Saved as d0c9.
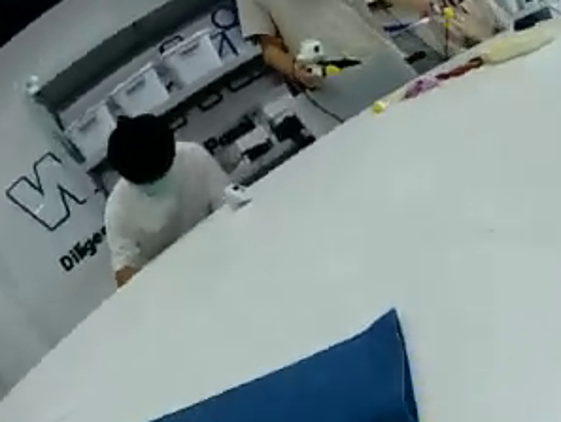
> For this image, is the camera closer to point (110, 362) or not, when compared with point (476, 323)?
no
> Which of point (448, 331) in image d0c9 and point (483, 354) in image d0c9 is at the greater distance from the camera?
My answer is point (448, 331) in image d0c9.
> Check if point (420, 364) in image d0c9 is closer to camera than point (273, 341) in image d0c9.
yes
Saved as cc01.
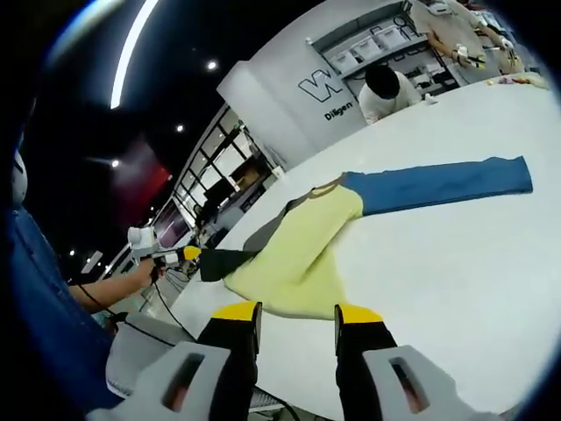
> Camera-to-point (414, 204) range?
Somewhere near 23.4 cm.
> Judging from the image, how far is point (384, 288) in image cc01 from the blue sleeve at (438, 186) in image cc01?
I'd say 18.6 cm.
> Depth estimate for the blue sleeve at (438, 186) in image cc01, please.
Depth: 21.8 cm.
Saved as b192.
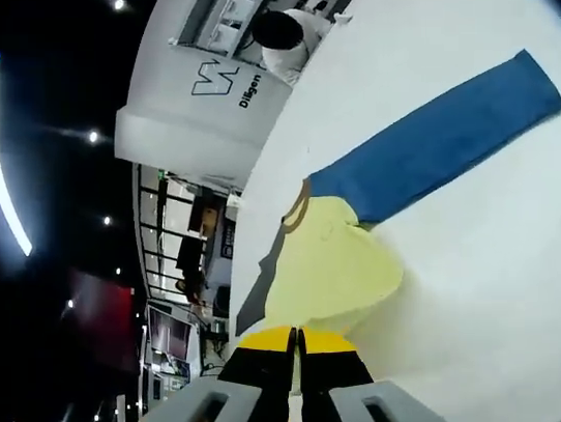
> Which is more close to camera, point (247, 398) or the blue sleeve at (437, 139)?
Point (247, 398) is closer.
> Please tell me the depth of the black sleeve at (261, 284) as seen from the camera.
The black sleeve at (261, 284) sits about 57.1 cm away.
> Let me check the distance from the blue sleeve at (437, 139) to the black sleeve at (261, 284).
The distance is about 52.7 cm.
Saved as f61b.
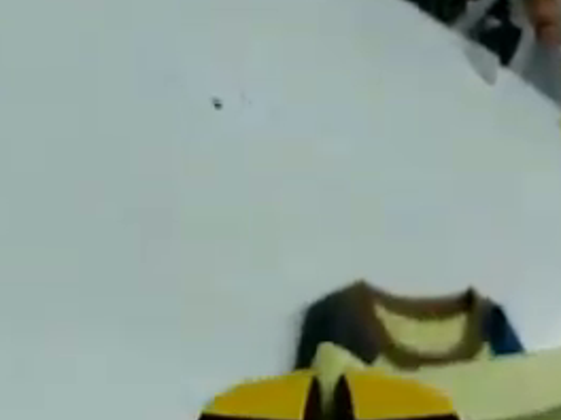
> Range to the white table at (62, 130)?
Its depth is about 25.3 cm.
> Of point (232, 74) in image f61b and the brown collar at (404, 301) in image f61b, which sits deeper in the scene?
Point (232, 74) in image f61b is further.
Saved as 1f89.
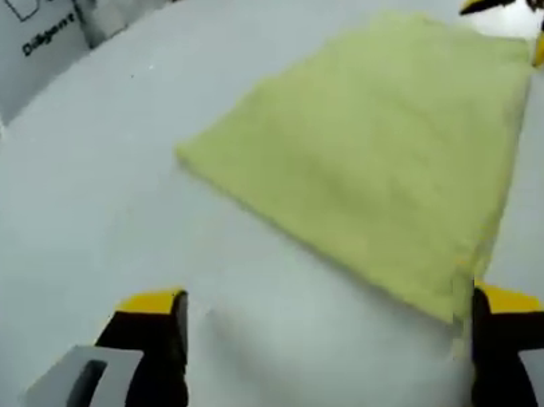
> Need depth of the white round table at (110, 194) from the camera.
I'd say 22.2 cm.
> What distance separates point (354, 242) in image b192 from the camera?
Its depth is about 26.9 cm.
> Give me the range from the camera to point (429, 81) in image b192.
It's 20.4 cm away.
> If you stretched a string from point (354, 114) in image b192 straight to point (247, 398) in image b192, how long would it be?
Just about 42.8 cm.
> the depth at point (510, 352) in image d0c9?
Somewhere near 19.7 cm.
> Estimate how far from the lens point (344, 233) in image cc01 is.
I'd estimate 30.9 cm.
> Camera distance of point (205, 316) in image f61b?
I'd say 23.6 cm.
